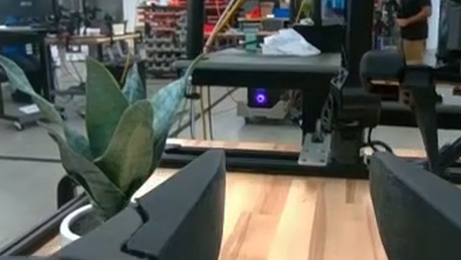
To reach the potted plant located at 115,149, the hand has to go left.
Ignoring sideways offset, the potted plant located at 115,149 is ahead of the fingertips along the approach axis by 19.2cm.
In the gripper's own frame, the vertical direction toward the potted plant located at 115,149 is down.
